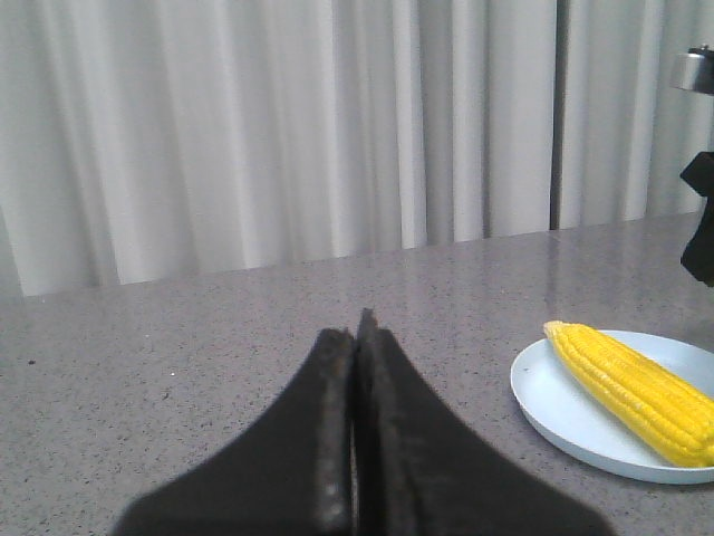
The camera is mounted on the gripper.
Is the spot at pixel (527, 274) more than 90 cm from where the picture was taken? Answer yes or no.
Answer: No.
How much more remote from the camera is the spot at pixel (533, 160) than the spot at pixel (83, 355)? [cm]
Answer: 26.2
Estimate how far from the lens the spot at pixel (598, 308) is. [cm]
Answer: 60.0
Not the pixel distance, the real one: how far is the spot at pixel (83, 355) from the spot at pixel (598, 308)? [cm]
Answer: 55.4
